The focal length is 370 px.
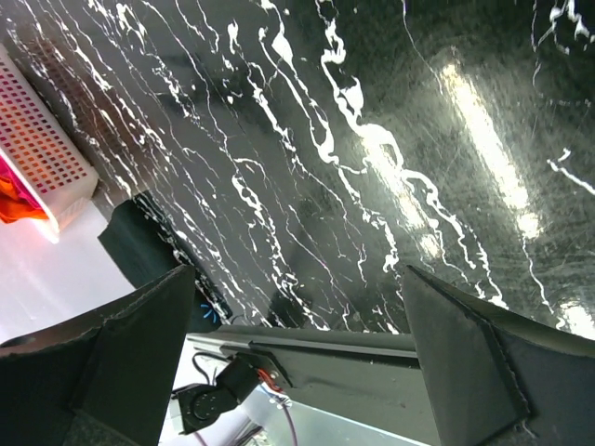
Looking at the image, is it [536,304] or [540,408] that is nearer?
[540,408]

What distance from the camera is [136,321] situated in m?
0.10

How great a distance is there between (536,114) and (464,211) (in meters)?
0.07

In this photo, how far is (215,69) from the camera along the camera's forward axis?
300 millimetres

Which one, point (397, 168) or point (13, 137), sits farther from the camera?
point (13, 137)

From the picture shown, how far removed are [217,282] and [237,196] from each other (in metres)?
0.22

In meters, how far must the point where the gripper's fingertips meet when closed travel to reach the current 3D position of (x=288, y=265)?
0.25

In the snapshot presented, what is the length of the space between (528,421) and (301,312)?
1.231 ft

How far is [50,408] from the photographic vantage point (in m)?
0.07

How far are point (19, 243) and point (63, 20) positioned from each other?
1.689 ft

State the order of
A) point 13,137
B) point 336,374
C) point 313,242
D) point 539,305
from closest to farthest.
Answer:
point 539,305, point 313,242, point 336,374, point 13,137

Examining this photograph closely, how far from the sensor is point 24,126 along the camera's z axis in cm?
57.8

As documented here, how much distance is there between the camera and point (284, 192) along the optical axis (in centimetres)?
33.0

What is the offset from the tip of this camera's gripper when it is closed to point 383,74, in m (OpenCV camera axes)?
(0.050, -0.108, 0.062)

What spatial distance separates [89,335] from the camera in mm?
79

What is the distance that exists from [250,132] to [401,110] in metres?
0.14

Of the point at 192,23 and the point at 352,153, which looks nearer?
the point at 352,153

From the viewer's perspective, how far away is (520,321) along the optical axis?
0.09 meters

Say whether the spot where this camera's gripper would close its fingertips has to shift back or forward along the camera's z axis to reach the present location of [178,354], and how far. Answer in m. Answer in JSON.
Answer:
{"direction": "back", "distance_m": 0.019}

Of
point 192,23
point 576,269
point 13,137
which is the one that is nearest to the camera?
point 576,269

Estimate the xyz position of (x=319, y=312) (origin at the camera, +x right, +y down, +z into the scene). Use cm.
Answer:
(2.0, 9.6, 40.9)

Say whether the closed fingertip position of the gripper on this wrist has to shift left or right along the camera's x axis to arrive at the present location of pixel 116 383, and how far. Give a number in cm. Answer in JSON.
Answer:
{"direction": "left", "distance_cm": 4.3}

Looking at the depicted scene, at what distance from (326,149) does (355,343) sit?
22.8 cm

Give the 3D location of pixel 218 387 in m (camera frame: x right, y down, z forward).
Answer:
(-0.133, 0.261, 0.587)

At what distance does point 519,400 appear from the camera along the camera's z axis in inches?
2.80

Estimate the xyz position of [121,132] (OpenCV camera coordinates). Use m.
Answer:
(-0.242, -0.127, 0.486)

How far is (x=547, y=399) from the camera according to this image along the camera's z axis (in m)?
0.06
